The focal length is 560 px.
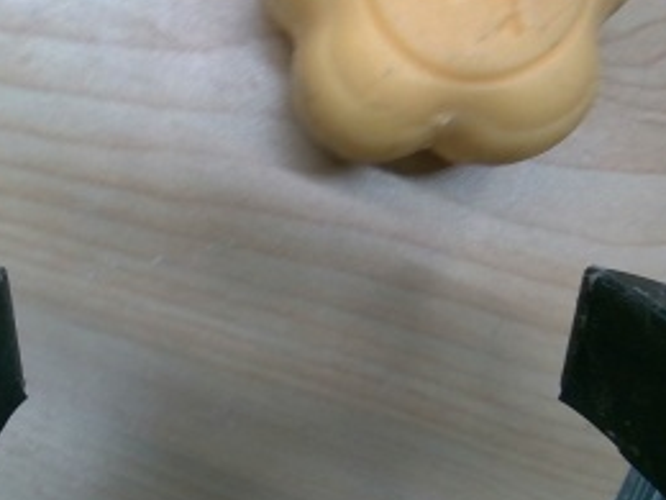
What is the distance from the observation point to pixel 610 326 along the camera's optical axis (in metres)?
0.083

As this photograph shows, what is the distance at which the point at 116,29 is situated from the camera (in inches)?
4.33

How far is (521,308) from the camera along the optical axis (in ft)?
0.440

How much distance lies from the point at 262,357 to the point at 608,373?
0.069 meters

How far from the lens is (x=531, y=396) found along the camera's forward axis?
0.137m

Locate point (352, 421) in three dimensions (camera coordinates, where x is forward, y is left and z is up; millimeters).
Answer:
(130, -4, -40)

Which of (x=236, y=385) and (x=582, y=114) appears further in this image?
(x=236, y=385)

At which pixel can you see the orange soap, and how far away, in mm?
(449, 50), 90 mm

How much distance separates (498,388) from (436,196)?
4.7cm

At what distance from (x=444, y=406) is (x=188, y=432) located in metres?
0.060

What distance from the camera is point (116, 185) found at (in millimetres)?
115

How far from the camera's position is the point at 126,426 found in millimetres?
121

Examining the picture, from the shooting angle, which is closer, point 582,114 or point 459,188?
point 582,114

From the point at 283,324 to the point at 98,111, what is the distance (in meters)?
0.061

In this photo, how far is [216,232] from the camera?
120 mm

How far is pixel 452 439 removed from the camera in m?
0.134

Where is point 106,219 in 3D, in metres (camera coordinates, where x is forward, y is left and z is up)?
(0.116, 0.049, 0.007)
